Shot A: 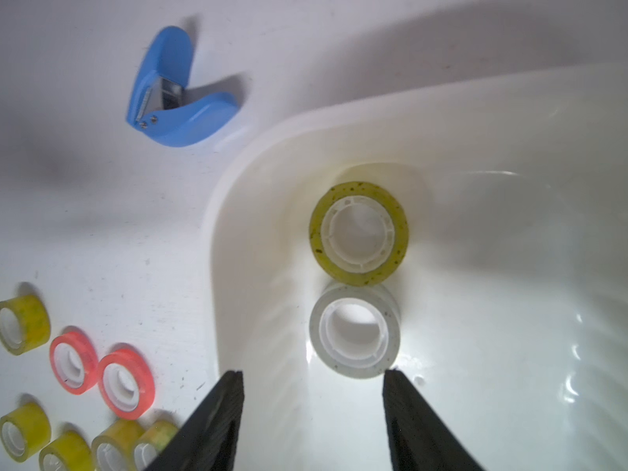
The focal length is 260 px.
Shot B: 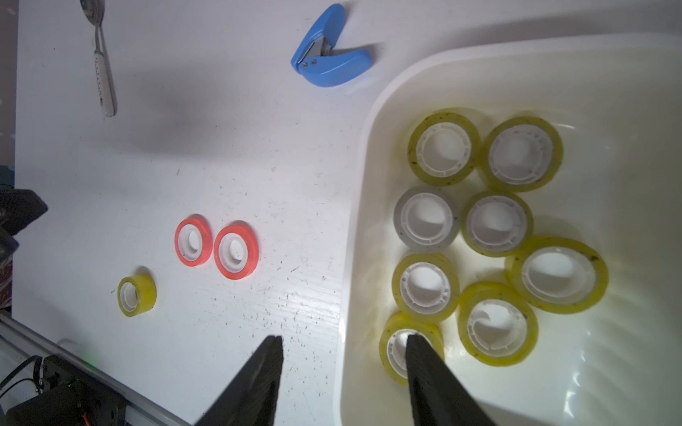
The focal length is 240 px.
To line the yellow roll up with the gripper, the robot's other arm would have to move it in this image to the left.
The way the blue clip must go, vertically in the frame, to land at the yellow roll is down.
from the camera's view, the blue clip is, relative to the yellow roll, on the left.
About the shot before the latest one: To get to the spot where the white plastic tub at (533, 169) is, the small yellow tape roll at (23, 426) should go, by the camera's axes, 376 millimetres right, 201 millimetres up and 140 millimetres back.
